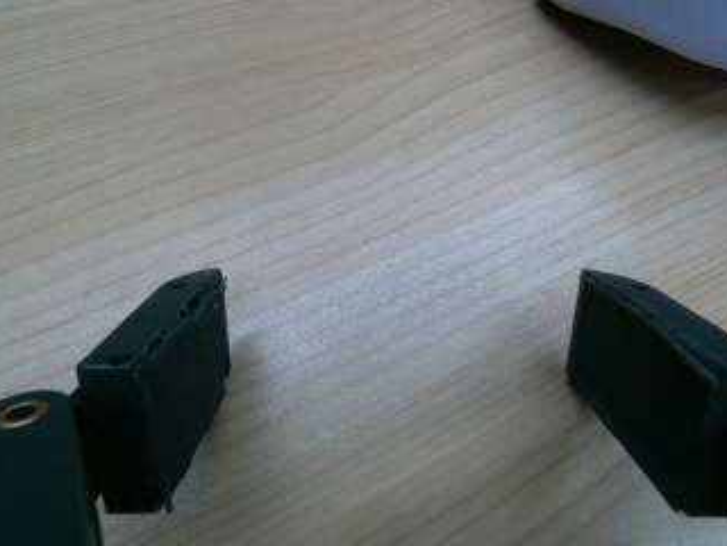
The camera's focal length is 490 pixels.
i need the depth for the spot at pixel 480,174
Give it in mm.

132

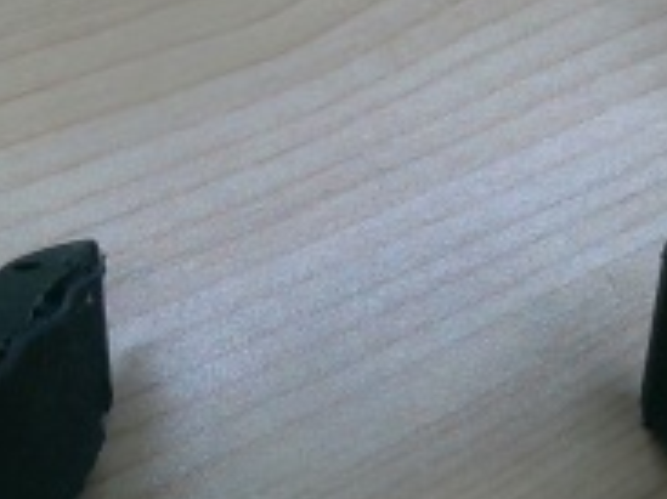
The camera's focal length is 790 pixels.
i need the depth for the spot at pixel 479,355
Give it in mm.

109

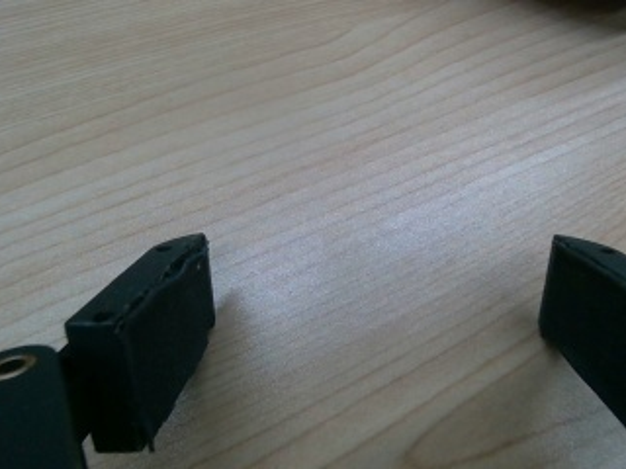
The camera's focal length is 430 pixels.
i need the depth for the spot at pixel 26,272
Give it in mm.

112

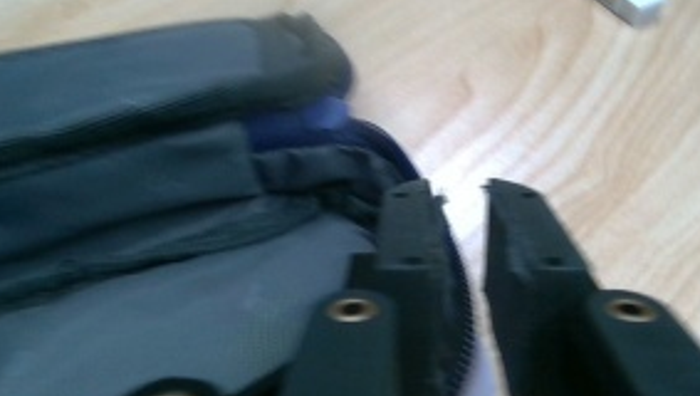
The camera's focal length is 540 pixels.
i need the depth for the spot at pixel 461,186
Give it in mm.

186

